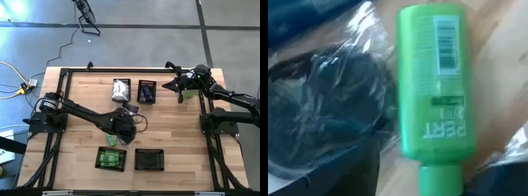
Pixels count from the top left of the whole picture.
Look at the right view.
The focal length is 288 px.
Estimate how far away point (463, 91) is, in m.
0.15
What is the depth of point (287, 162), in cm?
16.6
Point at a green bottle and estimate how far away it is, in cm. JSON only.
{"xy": [433, 93], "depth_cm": 14.4}
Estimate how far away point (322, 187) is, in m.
0.07
